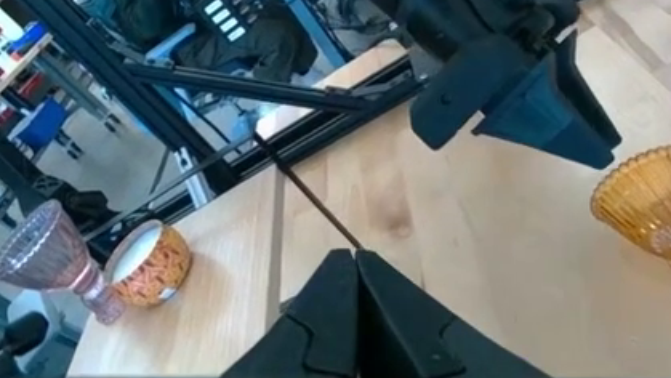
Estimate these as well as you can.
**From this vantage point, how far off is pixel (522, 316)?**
Approximately 0.37 metres

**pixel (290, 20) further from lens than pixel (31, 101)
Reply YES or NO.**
NO

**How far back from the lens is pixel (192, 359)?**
Approximately 0.31 metres

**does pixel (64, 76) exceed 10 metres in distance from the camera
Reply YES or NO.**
NO

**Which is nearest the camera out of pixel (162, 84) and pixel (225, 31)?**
Pixel (162, 84)

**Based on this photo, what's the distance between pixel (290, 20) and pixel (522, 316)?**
Approximately 1.87 metres

